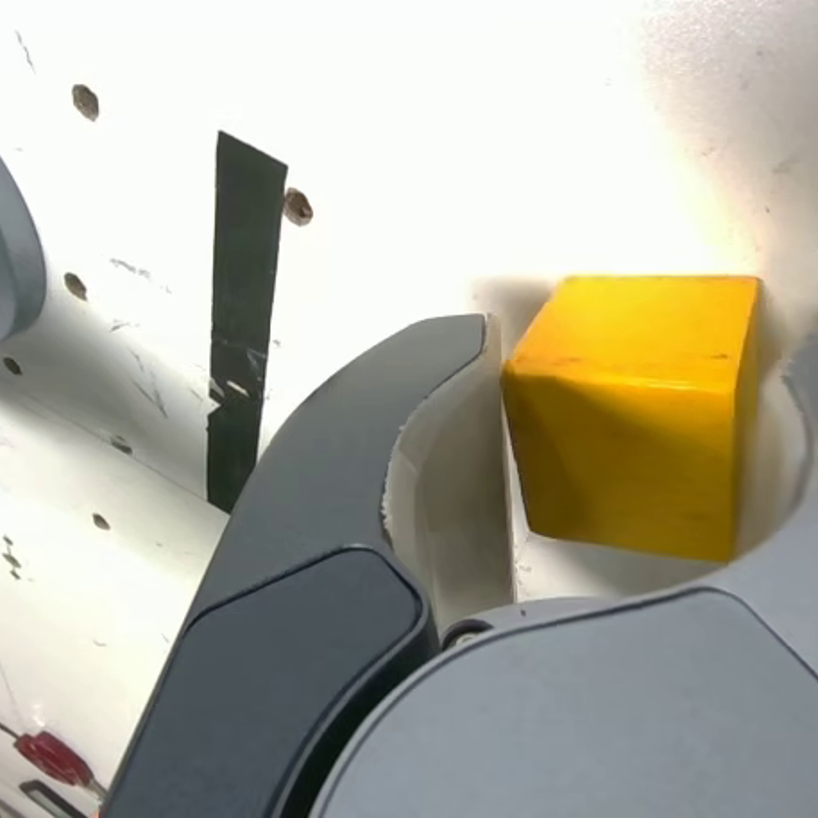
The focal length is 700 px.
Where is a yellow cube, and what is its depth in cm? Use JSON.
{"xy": [641, 412], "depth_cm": 11.5}
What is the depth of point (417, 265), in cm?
16.7
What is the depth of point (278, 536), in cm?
7.8
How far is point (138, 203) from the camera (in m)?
0.192
